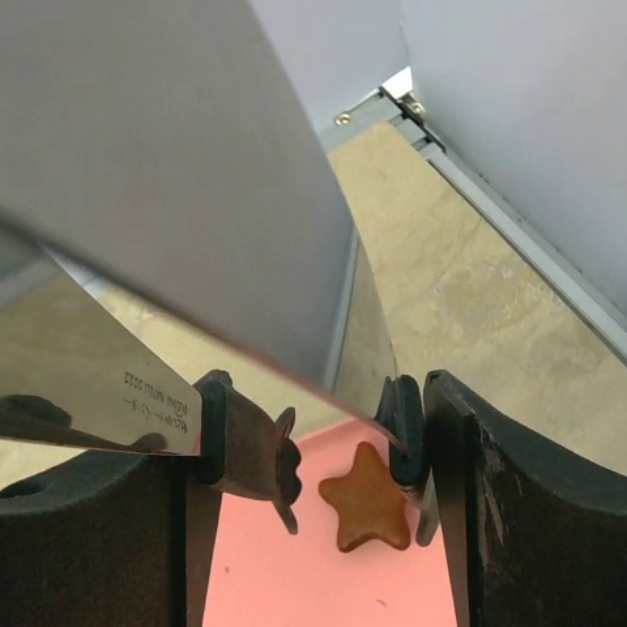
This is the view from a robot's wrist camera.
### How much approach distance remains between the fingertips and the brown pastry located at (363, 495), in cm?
The brown pastry located at (363, 495) lies ahead of the gripper tips, along the gripper axis, by 2.0 cm.

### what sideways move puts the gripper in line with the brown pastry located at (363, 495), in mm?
For the fingers to line up with the brown pastry located at (363, 495), the hand should shift 15 mm to the right.

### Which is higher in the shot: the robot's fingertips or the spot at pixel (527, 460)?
In the shot, the robot's fingertips appear higher than the spot at pixel (527, 460).

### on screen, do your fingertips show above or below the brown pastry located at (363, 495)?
In the image, the fingertips are above the brown pastry located at (363, 495).

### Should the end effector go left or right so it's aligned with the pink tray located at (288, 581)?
With the gripper as reference, the pink tray located at (288, 581) sits to the left.

